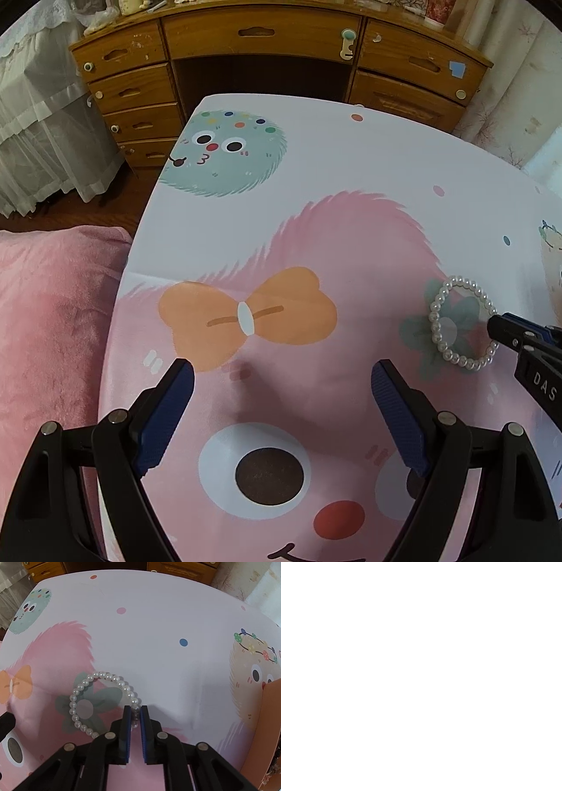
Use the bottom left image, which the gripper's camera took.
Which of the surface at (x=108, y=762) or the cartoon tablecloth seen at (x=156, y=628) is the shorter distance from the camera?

The surface at (x=108, y=762) is nearer the lens.

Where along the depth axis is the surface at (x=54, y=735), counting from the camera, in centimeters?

It's about 12.0 cm away.

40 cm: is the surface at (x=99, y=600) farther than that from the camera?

No.

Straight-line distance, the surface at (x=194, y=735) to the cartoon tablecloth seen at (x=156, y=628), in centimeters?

Around 13.0 cm.

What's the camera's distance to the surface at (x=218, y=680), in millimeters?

Looks like 141 mm.

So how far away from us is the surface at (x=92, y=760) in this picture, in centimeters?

Looks like 5.2 cm.

